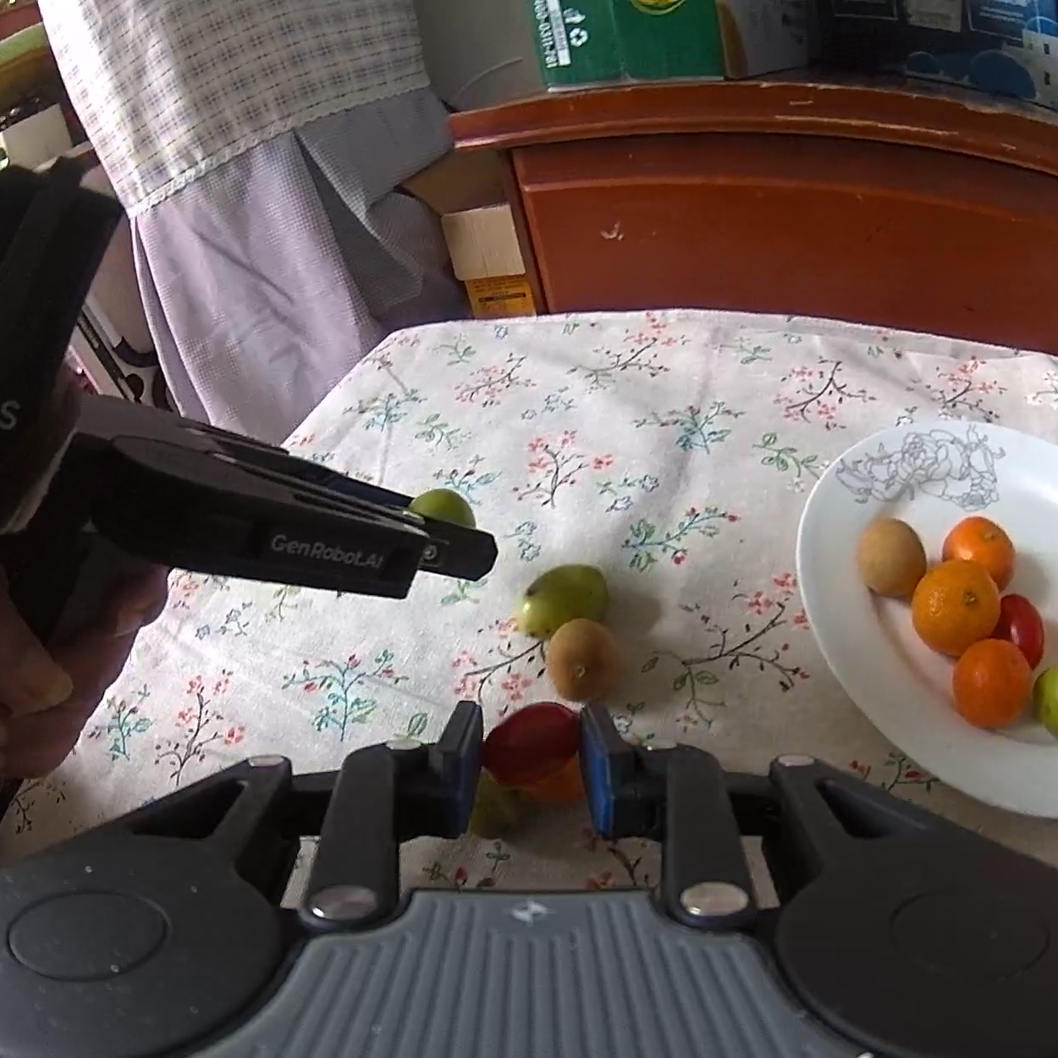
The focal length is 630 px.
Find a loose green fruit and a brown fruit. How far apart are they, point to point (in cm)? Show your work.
Loose green fruit: pixel (567, 597), depth ≈ 23.7 cm
Brown fruit: pixel (581, 658), depth ≈ 21.8 cm
Gap across the image ≈ 2.1 cm
Depth gap = 23.7 − 21.8 = 1.9 cm
Total distance = √(gap across the image² + depth gap²) = √(2.1² + 1.9²) = 2.8 cm
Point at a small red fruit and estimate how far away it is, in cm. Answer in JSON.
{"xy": [529, 741], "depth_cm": 13.7}
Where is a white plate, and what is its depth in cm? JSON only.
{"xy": [1045, 483], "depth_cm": 23.1}
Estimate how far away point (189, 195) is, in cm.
47.8
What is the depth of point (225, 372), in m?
0.615
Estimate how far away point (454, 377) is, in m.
0.418
